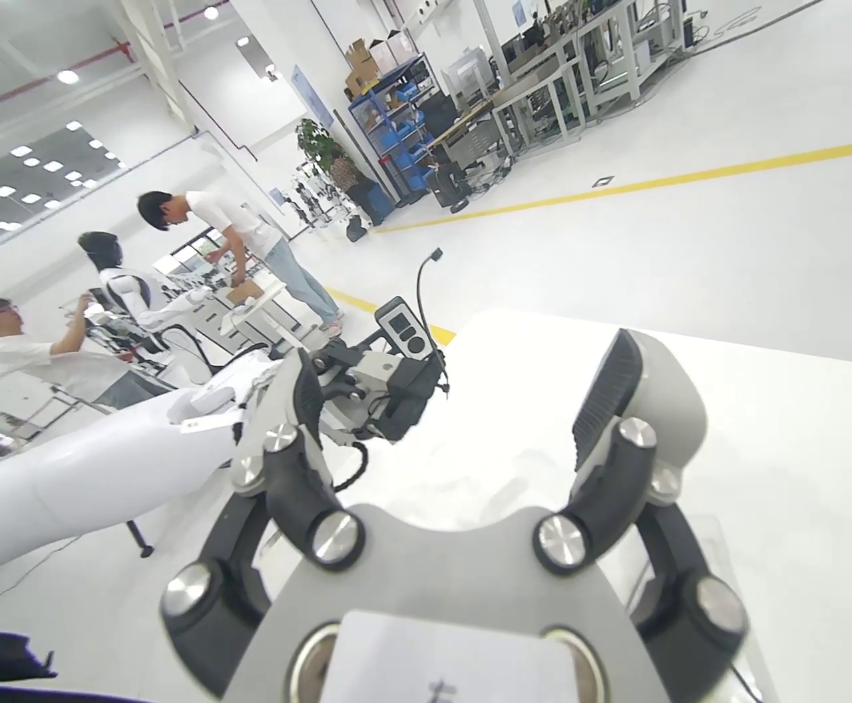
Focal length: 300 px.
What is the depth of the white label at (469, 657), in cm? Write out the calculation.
True size: about 3.4 cm
Edges: (332, 657), (571, 657)
Size in pixels = 571 - 332 = 239 px
Depth = focal length * true size / size in pixels = 300 * 3.4 / 239 = 4.3 cm
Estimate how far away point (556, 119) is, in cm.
349.7
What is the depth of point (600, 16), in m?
2.66
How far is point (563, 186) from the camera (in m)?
2.56
